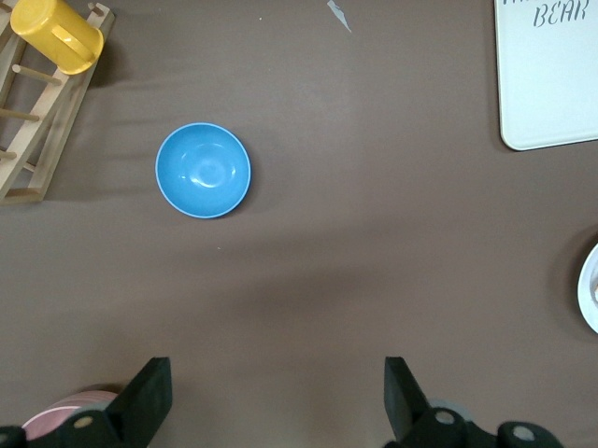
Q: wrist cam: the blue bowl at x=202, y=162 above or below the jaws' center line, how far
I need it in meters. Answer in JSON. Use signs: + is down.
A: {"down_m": -0.127}
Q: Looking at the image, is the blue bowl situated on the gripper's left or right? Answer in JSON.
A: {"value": "left"}
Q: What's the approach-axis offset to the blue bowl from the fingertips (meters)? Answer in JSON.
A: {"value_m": 0.399}
